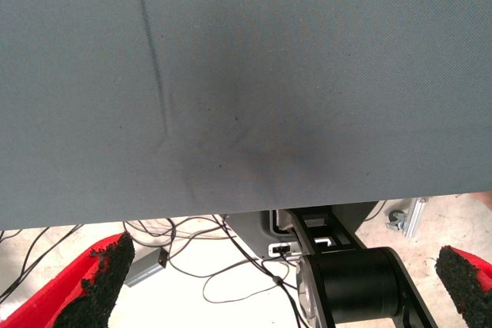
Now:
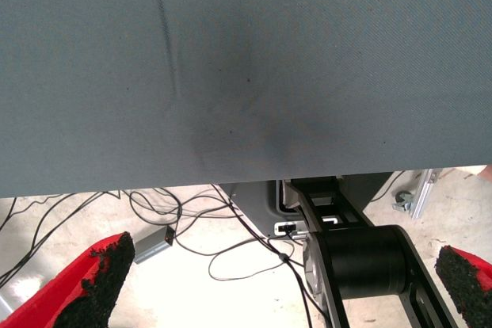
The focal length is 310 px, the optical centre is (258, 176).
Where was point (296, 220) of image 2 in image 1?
[290, 241]
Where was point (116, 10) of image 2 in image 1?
[111, 57]
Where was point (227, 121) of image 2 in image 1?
[216, 156]
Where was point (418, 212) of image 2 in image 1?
[412, 231]
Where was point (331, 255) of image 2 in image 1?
[324, 279]
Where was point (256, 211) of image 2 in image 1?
[249, 232]
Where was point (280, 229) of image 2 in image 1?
[274, 250]
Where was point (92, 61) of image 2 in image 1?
[87, 102]
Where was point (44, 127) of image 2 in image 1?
[39, 163]
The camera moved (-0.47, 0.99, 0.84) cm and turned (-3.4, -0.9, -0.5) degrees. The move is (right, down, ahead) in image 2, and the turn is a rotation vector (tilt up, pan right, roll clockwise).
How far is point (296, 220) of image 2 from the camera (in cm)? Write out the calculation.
In image 1: (290, 241)
Lens distortion: small
With the camera's turn undone = (290, 241) rotated by (3.4, 0.9, 0.5) degrees = (294, 222)
Shift in x = 294 − 296 = -2 px, too small to triangulate
Depth ≈ 99.1 cm
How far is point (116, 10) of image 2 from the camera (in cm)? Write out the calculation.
In image 1: (111, 57)
Lens distortion: small
With the camera's turn undone = (111, 57) rotated by (3.4, 0.9, 0.5) degrees = (114, 35)
Shift in y = 35 − 10 = 25 px
Pixels from centre = 35 − 176 = -141 px
Depth = (focal length × move down − pixels from centre × move ahead) / shift = (310 × 0.99 − (-141) × 0.84) / 25 = (306.9 − (-118.44)) / 25 = 425.34 / 25 = 17.0 cm
